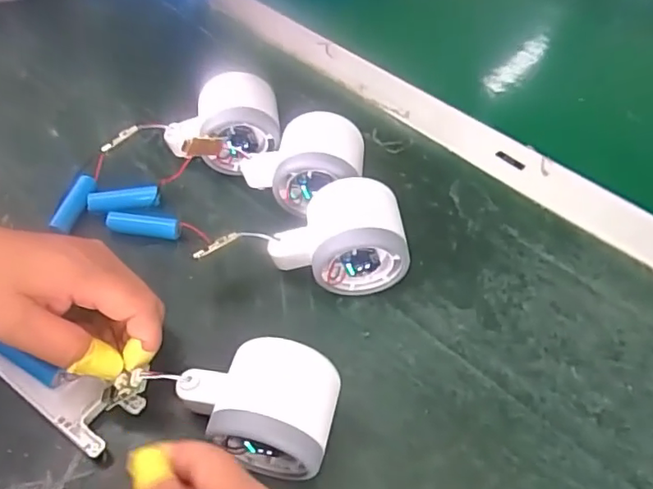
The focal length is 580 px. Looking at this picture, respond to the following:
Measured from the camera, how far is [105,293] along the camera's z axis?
298mm

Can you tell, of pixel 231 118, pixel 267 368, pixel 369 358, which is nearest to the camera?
pixel 267 368

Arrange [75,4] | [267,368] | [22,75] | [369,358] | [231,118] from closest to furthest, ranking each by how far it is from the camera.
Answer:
[267,368]
[369,358]
[231,118]
[22,75]
[75,4]

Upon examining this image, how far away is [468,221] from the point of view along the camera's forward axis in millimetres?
413

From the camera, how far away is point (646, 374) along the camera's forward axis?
0.354 m

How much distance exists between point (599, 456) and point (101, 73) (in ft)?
1.538

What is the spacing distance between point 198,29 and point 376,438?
0.399m

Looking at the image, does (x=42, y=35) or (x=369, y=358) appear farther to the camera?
(x=42, y=35)

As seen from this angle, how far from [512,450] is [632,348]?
10.4 cm

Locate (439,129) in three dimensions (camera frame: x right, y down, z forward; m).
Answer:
(0.090, -0.092, 0.469)

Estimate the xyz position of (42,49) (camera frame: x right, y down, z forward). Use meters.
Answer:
(-0.258, -0.177, 0.513)

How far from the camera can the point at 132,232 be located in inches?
15.47

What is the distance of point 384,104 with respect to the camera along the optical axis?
47.7 centimetres

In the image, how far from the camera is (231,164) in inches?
16.61

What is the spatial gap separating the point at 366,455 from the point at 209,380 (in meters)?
0.094

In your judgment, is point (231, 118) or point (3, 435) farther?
point (231, 118)

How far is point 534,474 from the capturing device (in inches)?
12.48

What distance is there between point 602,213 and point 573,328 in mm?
99

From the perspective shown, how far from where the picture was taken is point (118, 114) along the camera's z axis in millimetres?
468

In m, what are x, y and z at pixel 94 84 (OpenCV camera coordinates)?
(-0.199, -0.137, 0.488)

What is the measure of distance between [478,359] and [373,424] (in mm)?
78

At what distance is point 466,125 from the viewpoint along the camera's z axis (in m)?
0.465

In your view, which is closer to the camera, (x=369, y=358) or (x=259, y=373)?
(x=259, y=373)
